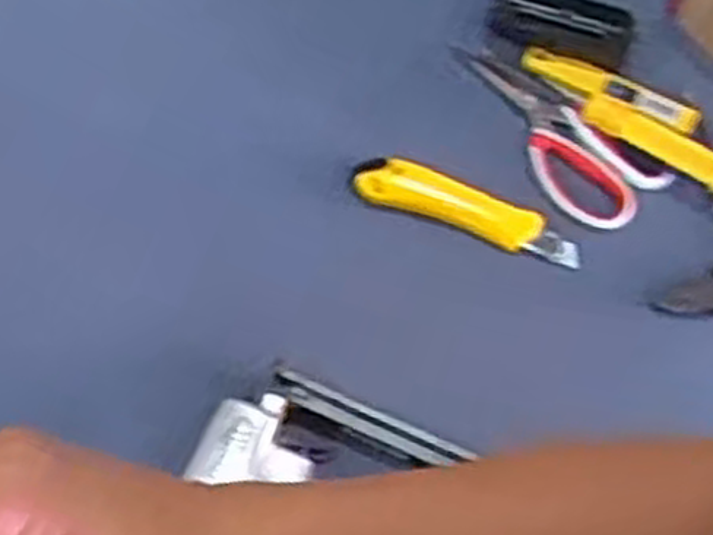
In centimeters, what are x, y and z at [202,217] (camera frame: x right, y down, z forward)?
(-11.0, -3.6, 79.6)

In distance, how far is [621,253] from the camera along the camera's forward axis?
803 millimetres

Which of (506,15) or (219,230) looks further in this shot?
(506,15)

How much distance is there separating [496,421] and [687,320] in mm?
150

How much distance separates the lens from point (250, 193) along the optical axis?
2.631 feet

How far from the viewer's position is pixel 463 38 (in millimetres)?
872

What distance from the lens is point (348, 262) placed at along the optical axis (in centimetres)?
78.7

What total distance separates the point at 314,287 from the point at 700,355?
0.273 m

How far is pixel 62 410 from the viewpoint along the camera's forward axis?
788mm

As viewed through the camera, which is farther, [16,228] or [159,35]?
[159,35]

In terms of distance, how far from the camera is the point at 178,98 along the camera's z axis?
2.729 feet

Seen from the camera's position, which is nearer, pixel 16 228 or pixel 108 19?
pixel 16 228

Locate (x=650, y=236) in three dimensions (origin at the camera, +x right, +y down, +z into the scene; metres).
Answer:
(0.211, -0.022, 0.807)

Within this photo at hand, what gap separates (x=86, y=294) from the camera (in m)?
0.784

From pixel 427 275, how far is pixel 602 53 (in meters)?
0.237

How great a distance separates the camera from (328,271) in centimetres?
78.7

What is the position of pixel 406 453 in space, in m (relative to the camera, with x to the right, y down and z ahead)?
(0.033, 0.121, 0.719)

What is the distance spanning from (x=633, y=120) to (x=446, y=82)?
5.61 inches

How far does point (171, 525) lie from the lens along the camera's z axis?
13.28 inches

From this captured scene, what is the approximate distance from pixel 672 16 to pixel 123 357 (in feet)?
1.594

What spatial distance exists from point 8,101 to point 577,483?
578 millimetres
